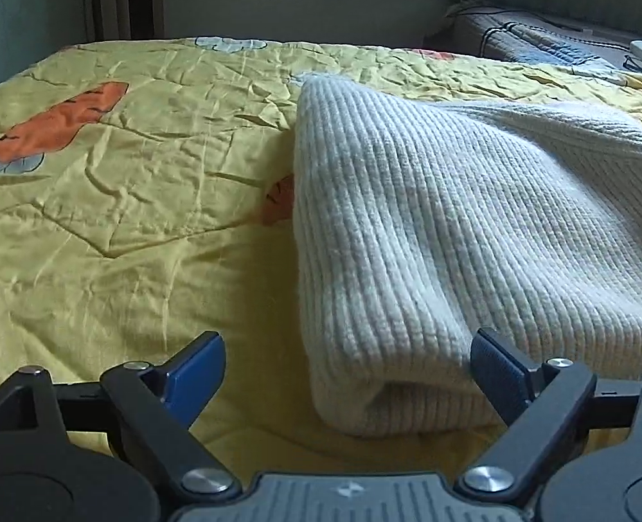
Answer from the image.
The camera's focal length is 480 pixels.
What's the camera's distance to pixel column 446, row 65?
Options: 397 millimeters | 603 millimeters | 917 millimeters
603 millimeters
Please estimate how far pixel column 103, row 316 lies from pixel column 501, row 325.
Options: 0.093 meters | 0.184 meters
0.184 meters
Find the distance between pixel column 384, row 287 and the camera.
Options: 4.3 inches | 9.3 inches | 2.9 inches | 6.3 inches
6.3 inches
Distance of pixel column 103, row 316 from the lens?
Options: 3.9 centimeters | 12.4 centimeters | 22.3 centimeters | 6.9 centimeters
22.3 centimeters
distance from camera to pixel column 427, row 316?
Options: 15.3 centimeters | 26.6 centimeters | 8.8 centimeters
15.3 centimeters
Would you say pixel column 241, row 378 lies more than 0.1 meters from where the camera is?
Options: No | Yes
Yes
